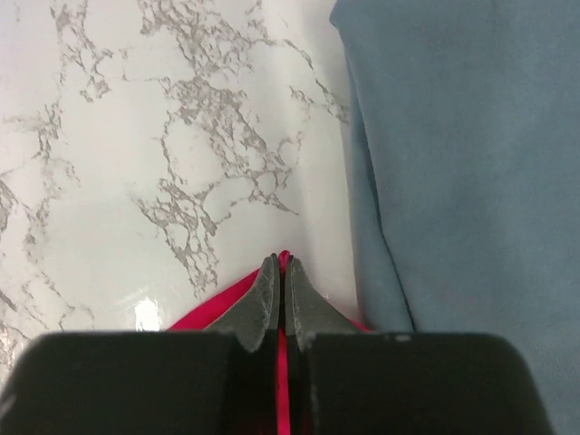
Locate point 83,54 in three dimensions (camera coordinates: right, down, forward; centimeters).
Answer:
(-8.8, -7.1, 15.1)

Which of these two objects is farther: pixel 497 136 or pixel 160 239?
pixel 160 239

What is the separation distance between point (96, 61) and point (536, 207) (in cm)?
18.6

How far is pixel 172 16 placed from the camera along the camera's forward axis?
0.503ft

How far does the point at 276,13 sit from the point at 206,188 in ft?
0.275

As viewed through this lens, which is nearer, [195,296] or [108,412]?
[108,412]

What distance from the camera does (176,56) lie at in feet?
0.504

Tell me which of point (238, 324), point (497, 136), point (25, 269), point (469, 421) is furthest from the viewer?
point (25, 269)

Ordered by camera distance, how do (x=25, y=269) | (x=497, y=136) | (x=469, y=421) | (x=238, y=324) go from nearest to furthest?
1. (x=469, y=421)
2. (x=238, y=324)
3. (x=497, y=136)
4. (x=25, y=269)

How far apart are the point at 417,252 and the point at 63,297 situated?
15.0 cm

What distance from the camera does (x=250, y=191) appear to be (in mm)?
156

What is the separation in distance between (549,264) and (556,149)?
0.041m

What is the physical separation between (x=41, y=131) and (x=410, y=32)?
153mm

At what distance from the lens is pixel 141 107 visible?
0.153 metres

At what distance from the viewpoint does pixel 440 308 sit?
0.455ft

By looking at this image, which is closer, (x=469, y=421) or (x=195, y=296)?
(x=469, y=421)

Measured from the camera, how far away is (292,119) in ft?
0.515

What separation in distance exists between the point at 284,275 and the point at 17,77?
14.2cm

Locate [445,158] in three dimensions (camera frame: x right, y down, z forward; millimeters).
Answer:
(58, -22, 130)

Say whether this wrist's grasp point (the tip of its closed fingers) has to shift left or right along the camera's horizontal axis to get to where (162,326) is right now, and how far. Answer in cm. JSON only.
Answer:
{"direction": "left", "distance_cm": 5.3}

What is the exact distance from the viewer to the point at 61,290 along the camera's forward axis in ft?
0.496

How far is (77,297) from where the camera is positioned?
0.497 feet

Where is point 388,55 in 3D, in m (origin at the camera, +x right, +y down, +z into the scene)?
(0.035, -0.056, 0.122)

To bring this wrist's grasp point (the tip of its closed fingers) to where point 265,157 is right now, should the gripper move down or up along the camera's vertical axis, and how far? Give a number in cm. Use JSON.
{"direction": "up", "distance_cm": 4.8}

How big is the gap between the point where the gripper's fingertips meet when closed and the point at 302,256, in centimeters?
1.2

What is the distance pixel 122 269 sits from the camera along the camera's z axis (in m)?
0.153

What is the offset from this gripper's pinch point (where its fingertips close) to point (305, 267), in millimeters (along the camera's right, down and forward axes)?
(10, 1, 9)
